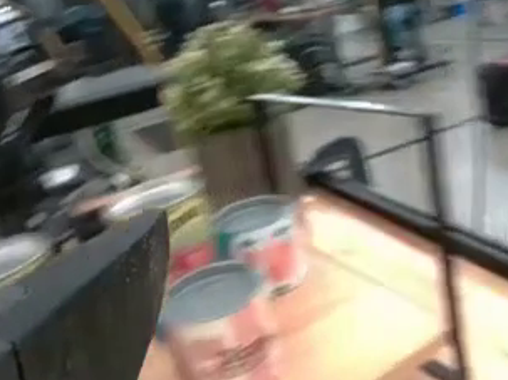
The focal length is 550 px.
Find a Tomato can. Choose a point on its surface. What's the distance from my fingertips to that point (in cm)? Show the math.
Where the fingertips would meet: pixel (352, 229), depth ≈ 10.9 cm
Tomato can: pixel (220, 325), depth ≈ 28.6 cm
Forward = object depth - fingertip depth = 28.6 - 10.9 = 17.7 cm
Right of the fingertips ≈ -5.2 cm
Down from the fingertips ≈ 8.1 cm
Total distance = √(forward² + right² + down²) = √(17.7² + (-5.2)² + 8.1²) = 20.1 cm
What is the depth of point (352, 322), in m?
0.348
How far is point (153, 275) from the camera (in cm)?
9.3
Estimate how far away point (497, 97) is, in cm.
309.1
